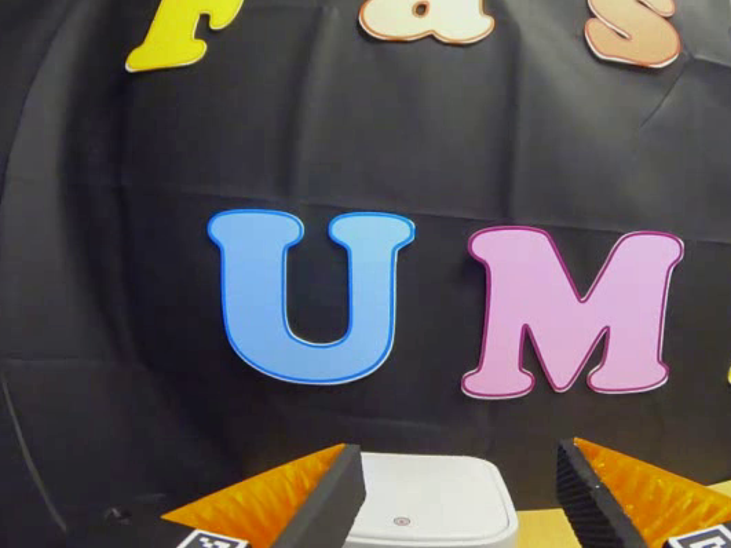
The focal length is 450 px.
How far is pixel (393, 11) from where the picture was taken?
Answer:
63.1 cm.
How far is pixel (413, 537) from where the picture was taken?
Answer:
31.4 cm.
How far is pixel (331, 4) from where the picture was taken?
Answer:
64.2 cm.
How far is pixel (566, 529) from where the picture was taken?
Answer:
63.4 cm.
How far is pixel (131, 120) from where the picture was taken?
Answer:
71.7 cm.
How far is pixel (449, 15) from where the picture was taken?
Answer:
61.7 cm.
